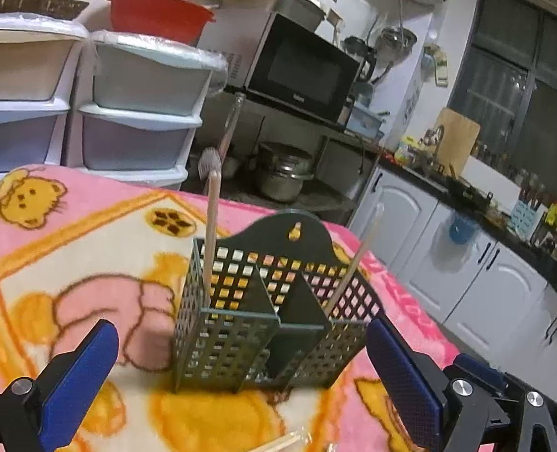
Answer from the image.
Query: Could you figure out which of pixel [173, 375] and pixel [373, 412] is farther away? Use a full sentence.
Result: Comparing pixel [173, 375] with pixel [373, 412], the object at greater depth is pixel [373, 412].
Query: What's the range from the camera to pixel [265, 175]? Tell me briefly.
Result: The z-distance from the camera to pixel [265, 175] is 1.184 m.
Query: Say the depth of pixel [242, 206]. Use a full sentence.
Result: The estimated depth of pixel [242, 206] from the camera is 0.671 m.
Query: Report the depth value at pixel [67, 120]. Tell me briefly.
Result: The distance from the camera to pixel [67, 120] is 0.569 m.
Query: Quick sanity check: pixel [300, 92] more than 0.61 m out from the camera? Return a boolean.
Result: True
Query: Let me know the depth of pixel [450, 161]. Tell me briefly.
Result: The camera sees pixel [450, 161] at a depth of 1.865 m.
